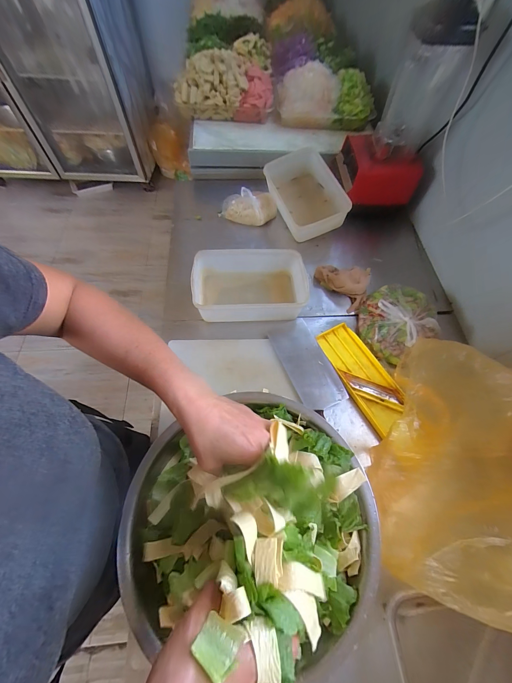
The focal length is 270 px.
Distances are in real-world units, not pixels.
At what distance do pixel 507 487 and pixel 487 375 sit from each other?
174 millimetres

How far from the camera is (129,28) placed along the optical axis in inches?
59.65

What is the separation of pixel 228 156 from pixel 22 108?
1.355 metres

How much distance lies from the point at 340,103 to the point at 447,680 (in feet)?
4.588

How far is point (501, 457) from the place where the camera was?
0.416 metres

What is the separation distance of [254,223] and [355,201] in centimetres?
31.2

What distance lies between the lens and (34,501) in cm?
17.8

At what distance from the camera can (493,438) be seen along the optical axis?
434 mm

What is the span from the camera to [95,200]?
1823 mm

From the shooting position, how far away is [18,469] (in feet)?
0.574

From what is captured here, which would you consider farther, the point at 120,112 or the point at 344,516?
the point at 120,112

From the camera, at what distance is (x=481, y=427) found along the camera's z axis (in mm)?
452

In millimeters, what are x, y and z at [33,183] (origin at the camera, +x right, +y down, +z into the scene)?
(-1475, -1044, 1786)

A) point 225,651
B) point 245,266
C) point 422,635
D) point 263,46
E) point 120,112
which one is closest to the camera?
point 225,651

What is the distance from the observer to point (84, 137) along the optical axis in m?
1.650

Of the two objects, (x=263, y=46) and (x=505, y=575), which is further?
(x=263, y=46)

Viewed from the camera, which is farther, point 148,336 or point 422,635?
point 422,635

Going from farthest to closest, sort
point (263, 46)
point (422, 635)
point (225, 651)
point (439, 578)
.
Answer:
point (263, 46), point (422, 635), point (439, 578), point (225, 651)

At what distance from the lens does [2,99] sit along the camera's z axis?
1.339m

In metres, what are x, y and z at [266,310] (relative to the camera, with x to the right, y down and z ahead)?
(0.025, -0.074, 0.650)

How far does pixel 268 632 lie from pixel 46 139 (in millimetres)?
2303

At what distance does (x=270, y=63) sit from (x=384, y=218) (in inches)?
31.72

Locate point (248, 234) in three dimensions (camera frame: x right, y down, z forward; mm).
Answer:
(-24, -348, 875)
